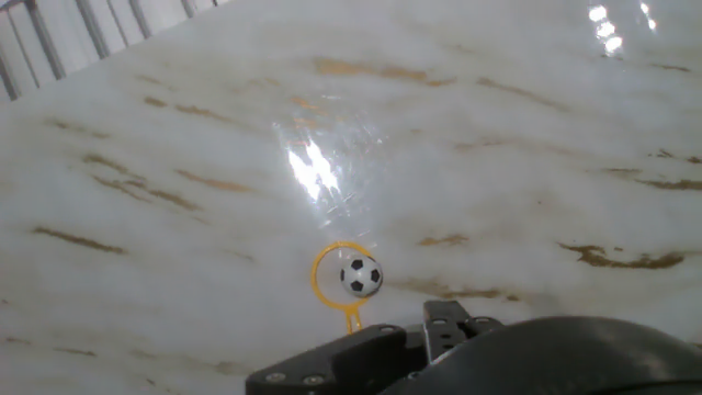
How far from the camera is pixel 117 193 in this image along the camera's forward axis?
0.448 m

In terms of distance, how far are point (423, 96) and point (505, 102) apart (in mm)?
74

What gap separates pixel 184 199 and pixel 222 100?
96mm

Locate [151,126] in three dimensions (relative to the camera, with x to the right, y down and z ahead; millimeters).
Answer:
(-187, -66, 452)

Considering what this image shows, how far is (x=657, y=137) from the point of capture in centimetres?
45.3

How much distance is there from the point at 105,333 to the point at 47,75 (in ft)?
0.788

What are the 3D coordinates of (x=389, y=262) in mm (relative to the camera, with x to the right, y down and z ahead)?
(29, 57, 445)

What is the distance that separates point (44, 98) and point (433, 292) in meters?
0.395

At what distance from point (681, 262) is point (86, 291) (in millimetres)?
531

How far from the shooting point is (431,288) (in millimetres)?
443

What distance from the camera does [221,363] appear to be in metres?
0.438

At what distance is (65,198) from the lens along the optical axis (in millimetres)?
448

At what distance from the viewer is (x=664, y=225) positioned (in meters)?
0.447

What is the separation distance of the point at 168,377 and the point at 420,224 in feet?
0.854

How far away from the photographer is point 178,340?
43.9 centimetres

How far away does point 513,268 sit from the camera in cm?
44.5

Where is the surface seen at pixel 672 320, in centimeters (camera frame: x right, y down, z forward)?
(28.0, 10.8, 44.2)

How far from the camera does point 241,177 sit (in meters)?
0.449
